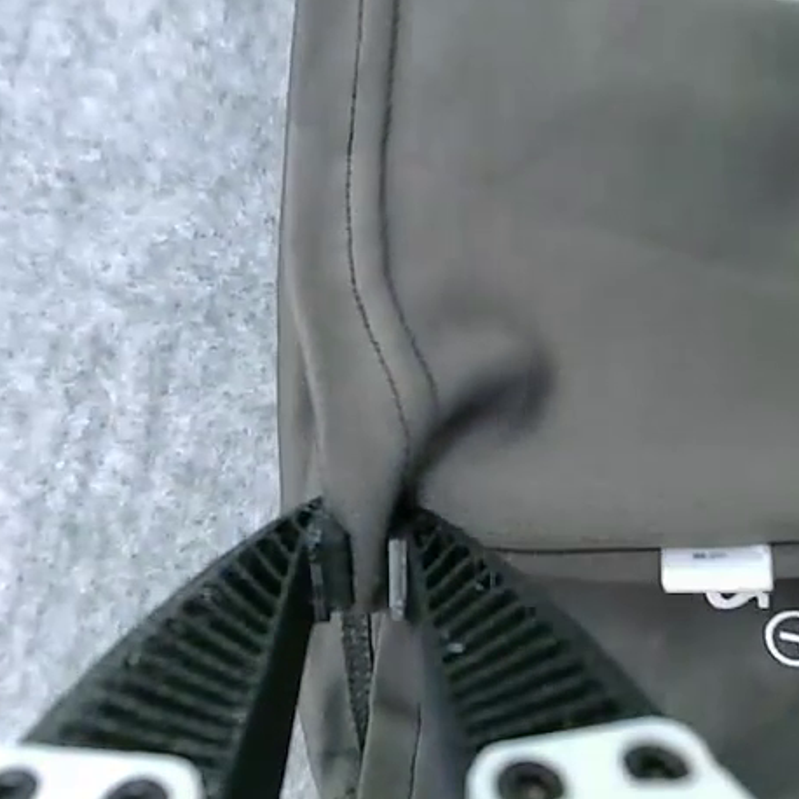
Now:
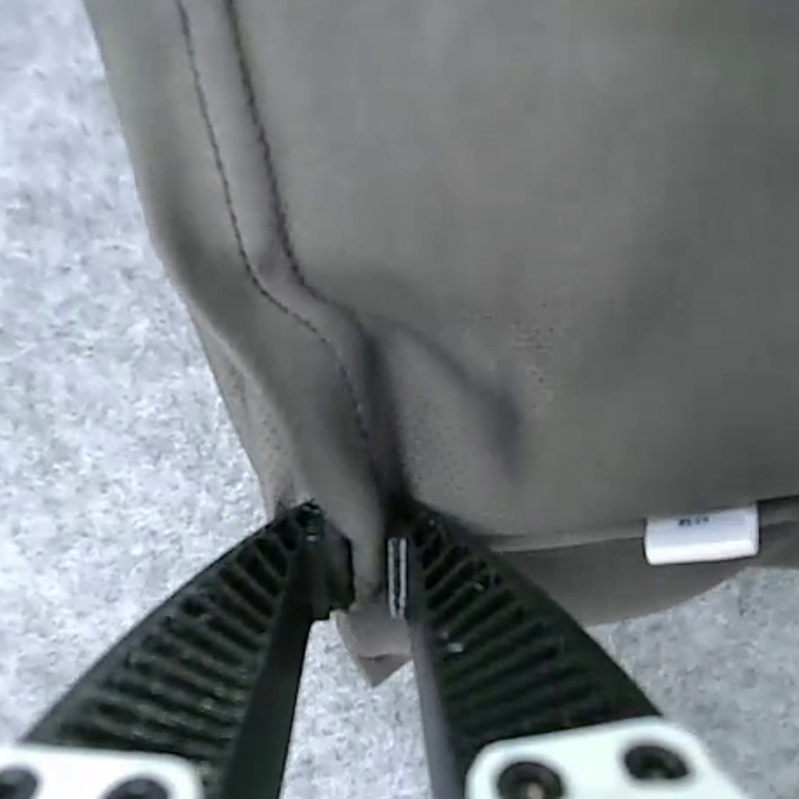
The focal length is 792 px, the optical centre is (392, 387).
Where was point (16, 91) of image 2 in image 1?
[208, 399]
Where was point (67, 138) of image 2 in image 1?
[233, 436]
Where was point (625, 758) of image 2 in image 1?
on the gripper
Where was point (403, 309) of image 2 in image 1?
hidden
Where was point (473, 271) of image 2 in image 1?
hidden
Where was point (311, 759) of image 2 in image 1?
out of view
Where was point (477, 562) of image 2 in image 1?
on the gripper
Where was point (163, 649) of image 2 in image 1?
on the gripper
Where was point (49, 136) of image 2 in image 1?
[221, 432]
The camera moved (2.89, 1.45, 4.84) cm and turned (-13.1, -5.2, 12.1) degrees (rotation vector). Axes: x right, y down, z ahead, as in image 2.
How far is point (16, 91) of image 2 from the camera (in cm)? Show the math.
Same point in image 1: (208, 399)
Lens distortion: small
With the camera's turn undone = (208, 399) rotated by (13.1, 5.2, -12.1) degrees = (267, 249)
Shift in x = 267 - 16 = 251 px
Pixels from centre = 267 - 392 = -125 px
Depth = (focal length * move right - pixels from centre * move ahead) / shift = (792 * 2.89 - (-125) * 4.84) / 251 = (2288.88 - (-605)) / 251 = 2893.88 / 251 = 11.5 cm
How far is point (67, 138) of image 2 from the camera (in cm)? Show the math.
Same point in image 1: (233, 436)
Lens distortion: small
With the camera's turn undone = (233, 436) rotated by (13.1, 5.2, -12.1) degrees = (300, 280)
Shift in x = 300 - 67 = 233 px
Pixels from centre = 300 - 392 = -92 px
Depth = (focal length * move right - pixels from centre * move ahead) / shift = (792 * 2.89 - (-92) * 4.84) / 233 = (2288.88 - (-445.28)) / 233 = 2734.16 / 233 = 11.7 cm
